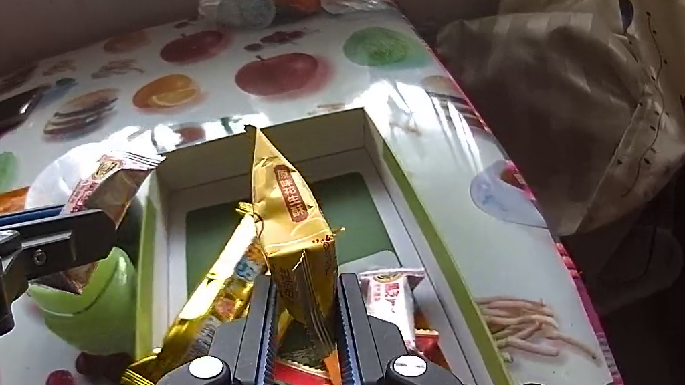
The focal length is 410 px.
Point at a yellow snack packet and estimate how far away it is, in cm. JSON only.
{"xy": [296, 239], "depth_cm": 10.8}
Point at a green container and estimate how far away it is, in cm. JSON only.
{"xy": [95, 321], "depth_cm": 17.3}
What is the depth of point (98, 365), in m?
0.19
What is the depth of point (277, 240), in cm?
10.9
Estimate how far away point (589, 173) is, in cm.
44.2
